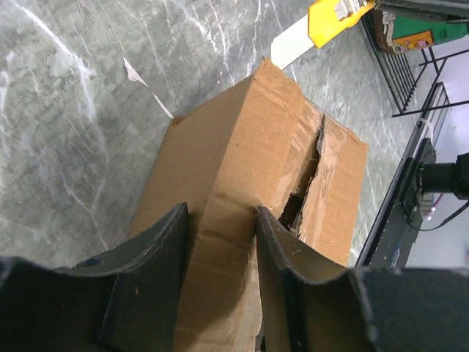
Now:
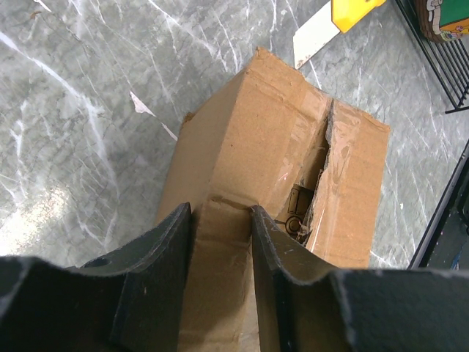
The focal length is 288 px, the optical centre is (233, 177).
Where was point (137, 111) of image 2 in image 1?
[130, 78]
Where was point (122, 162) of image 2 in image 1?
[113, 128]
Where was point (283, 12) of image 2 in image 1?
[266, 5]
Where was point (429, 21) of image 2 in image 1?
[384, 34]
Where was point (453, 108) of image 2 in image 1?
[398, 112]
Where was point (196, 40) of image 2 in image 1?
[189, 18]
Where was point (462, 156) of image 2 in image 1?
[403, 156]
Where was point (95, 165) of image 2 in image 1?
[85, 128]
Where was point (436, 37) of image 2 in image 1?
[388, 49]
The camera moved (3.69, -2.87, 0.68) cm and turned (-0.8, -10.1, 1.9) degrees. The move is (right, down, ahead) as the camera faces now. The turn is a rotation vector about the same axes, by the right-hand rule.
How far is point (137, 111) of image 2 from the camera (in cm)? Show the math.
Same point in image 1: (130, 78)
Lens distortion: small
With the camera's turn undone = (130, 78) rotated by (0.8, 10.1, -1.9) degrees = (181, 81)
Parallax in x = 181 - 137 = 44 px
Pixels from centre = 181 - 233 = -52 px
Depth = (focal length * move right - pixels from centre * move ahead) / parallax = (288 * 3.69 - (-52) * 0.68) / 44 = (1062.72 - (-35.36)) / 44 = 1098.08 / 44 = 25.0 cm
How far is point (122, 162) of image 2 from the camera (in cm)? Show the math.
Same point in image 1: (113, 128)
Lens distortion: small
With the camera's turn undone = (113, 128) rotated by (0.8, 10.1, -1.9) degrees = (167, 130)
Parallax in x = 167 - 122 = 45 px
Pixels from centre = 167 - 233 = -66 px
Depth = (focal length * move right - pixels from centre * move ahead) / parallax = (288 * 3.69 - (-66) * 0.68) / 45 = (1062.72 - (-44.88)) / 45 = 1107.6 / 45 = 24.6 cm
